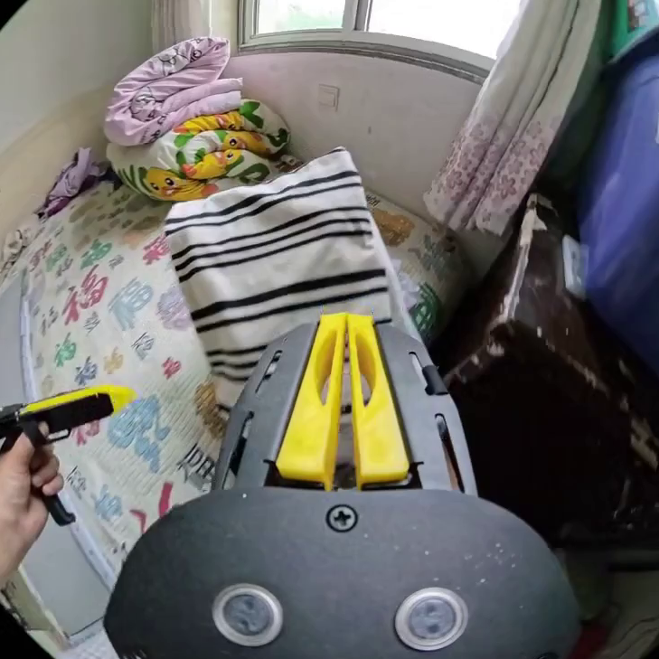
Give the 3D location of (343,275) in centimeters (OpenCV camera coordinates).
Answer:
(1.7, -6.4, 29.7)

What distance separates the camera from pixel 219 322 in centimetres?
30.5

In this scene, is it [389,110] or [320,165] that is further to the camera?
[389,110]

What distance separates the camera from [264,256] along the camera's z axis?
0.305m

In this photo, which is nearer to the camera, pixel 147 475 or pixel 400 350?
pixel 400 350

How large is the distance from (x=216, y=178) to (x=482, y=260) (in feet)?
3.394

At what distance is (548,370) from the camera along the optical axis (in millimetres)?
204

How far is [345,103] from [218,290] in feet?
2.925

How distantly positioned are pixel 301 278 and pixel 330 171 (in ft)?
0.546

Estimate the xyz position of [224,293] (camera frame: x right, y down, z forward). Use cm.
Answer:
(-12.9, -4.3, 29.7)

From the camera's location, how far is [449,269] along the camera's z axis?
0.744 metres

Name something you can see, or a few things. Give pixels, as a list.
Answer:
- dark cabinet [562,388]

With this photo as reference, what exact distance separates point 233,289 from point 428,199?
0.632 metres

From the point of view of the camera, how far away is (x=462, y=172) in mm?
507

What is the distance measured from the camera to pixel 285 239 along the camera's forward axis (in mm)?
307

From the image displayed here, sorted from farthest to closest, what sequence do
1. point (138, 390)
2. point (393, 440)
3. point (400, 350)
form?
point (138, 390)
point (400, 350)
point (393, 440)

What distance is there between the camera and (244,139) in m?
0.802

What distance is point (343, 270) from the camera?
0.975ft
